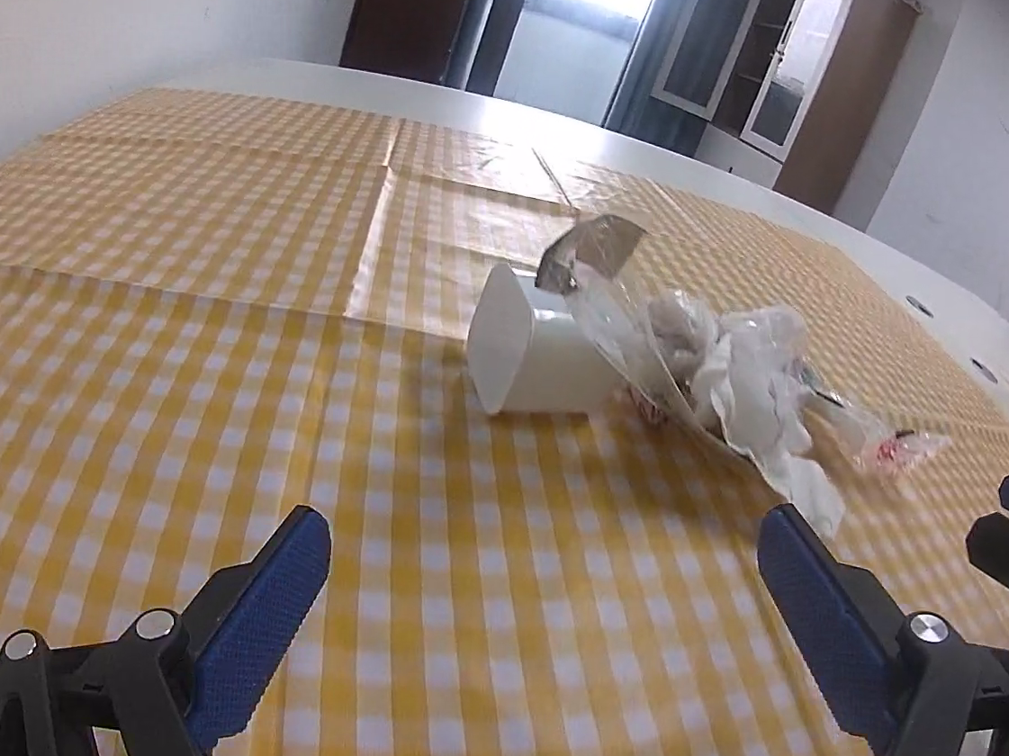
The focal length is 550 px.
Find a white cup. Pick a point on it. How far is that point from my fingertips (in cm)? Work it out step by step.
Where the fingertips would meet: pixel (542, 510), depth ≈ 13.1 cm
White cup: pixel (528, 355), depth ≈ 23.8 cm
Forward = object depth - fingertip depth = 23.8 - 13.1 = 10.7 cm
Right of the fingertips ≈ -0.6 cm
Down from the fingertips ≈ -3.9 cm
Straight-line distance = √(forward² + right² + down²) = √(10.7² + (-0.6)² + (-3.9)²) = 11.4 cm
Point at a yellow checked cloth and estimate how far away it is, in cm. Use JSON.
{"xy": [199, 315], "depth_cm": 24.5}
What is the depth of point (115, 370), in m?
0.196
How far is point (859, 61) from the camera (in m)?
2.014
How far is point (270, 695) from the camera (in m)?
0.125
